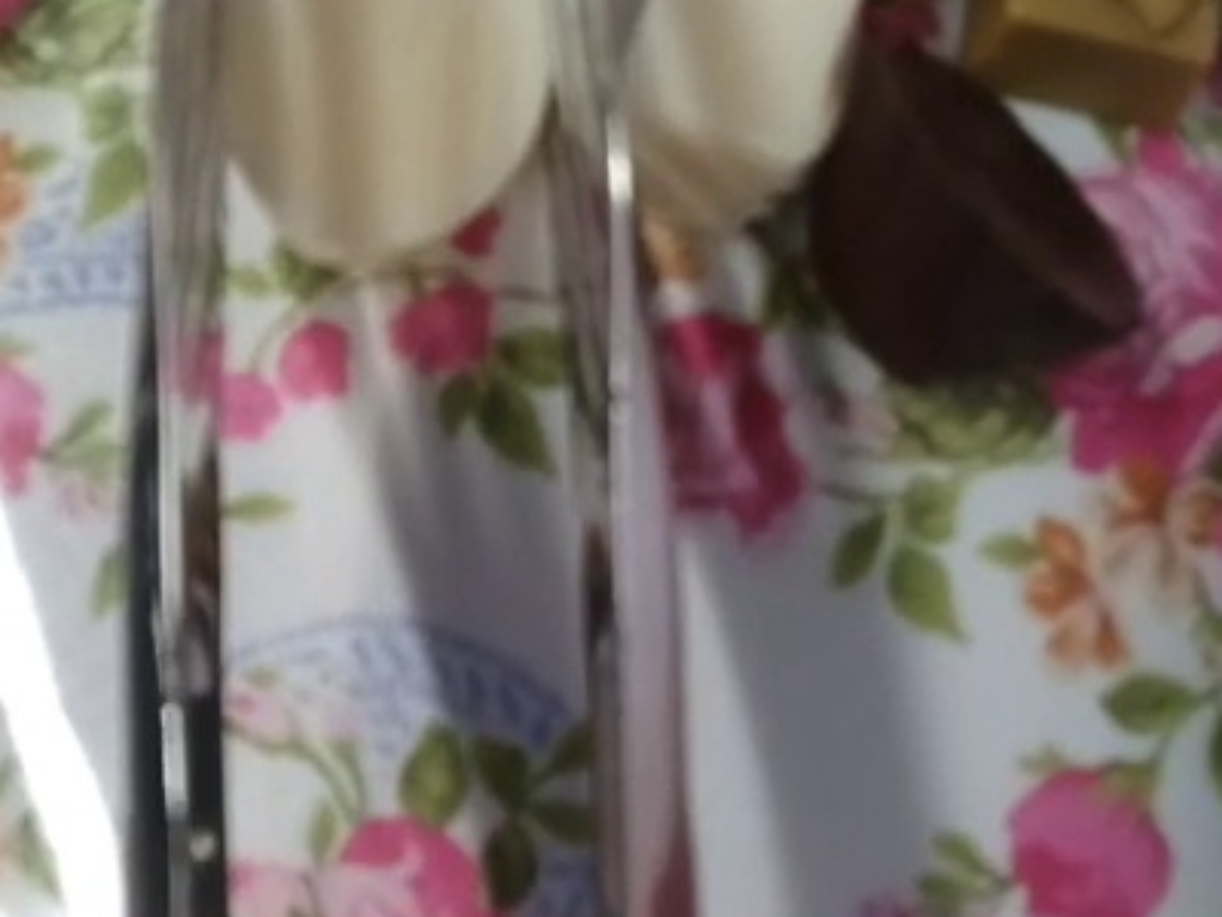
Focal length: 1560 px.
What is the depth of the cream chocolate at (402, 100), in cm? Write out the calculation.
Real size ≈ 2.4 cm
Edge pixels: (227, 100), (545, 100)
Size in pixels = 545 - 227 = 318 px
Distance = focal length · real size / size in pixels = 1560 · 2.4 / 318 = 11.8 cm
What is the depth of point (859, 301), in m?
0.115
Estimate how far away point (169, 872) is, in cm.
8.6
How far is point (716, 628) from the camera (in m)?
0.132
